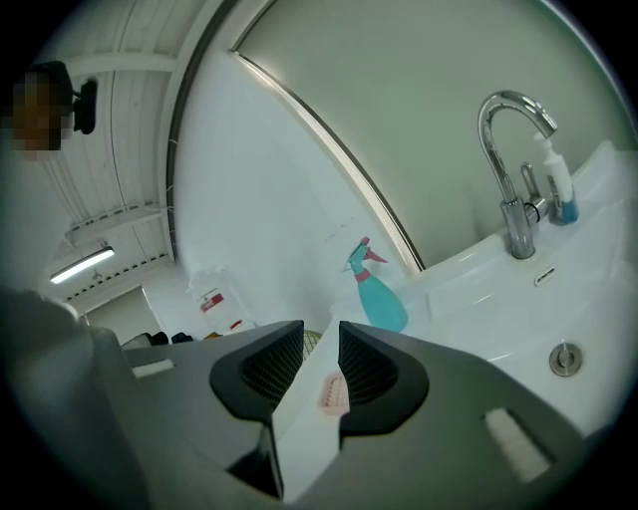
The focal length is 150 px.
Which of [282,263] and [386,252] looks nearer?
[386,252]

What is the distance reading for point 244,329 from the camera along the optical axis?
0.905m

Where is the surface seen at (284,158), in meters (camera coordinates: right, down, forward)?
(-0.111, -0.289, 0.427)

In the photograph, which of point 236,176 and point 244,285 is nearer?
point 236,176

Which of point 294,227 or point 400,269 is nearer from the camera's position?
point 400,269

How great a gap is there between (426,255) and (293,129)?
1.875 feet

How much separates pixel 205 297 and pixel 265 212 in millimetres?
814

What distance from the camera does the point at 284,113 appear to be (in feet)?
1.216

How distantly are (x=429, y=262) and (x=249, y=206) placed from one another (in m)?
0.711

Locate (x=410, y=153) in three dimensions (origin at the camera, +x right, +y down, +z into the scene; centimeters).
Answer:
(27.1, -29.0, 36.8)

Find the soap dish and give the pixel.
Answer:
[333, 393]

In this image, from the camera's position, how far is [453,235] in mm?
373

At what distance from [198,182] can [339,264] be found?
1142 mm

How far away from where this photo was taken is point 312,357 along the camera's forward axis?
32.0 centimetres

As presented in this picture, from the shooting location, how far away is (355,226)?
38.1 cm

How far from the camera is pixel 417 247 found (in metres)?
0.441

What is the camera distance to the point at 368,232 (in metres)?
0.367

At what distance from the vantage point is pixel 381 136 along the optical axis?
39.0cm
